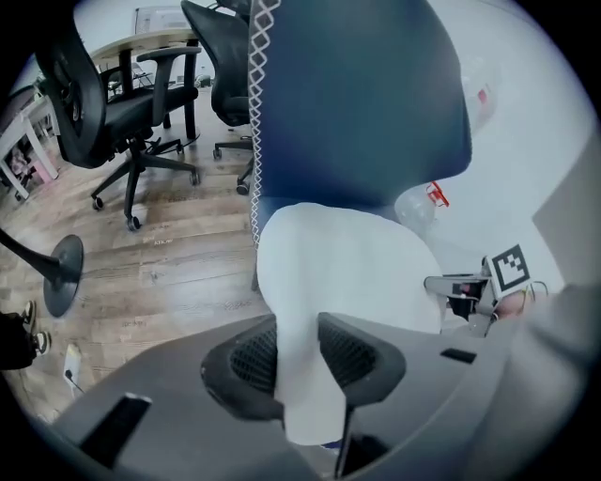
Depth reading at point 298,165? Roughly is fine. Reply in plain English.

The distance between the lens and point 298,165 is 0.17 m.

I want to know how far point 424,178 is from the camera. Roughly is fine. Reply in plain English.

The estimated depth of point 424,178 from the camera is 0.26 m.

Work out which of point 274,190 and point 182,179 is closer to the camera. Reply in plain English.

Comparing point 274,190 with point 182,179, the nearer to the camera is point 274,190.

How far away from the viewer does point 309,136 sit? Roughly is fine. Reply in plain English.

Looking through the camera, point 309,136 is about 0.14 m away.

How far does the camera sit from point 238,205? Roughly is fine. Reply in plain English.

Along the camera's viewing axis, point 238,205 is 0.73 m out.

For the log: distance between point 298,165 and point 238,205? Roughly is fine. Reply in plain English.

The distance separating point 298,165 and point 238,205 is roughly 0.67 m.

